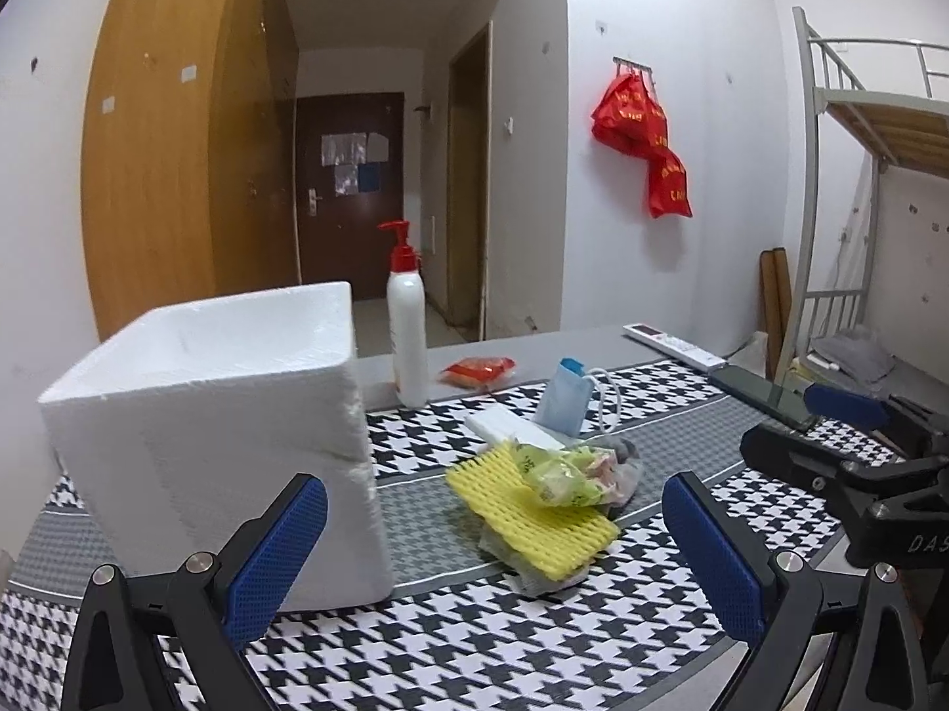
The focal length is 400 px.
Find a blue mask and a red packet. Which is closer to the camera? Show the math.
Blue mask: at (562, 403), depth ≈ 34.8 cm
Red packet: at (478, 368), depth ≈ 48.2 cm
Compare the depths: 34.8 < 48.2
Closer to the camera: blue mask
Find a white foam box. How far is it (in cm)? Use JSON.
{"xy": [222, 426], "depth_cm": 13.8}
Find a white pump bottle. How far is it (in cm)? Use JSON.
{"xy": [407, 341], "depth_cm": 40.5}
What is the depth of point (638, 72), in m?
1.268
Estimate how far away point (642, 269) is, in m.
1.611
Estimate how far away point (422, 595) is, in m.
0.218
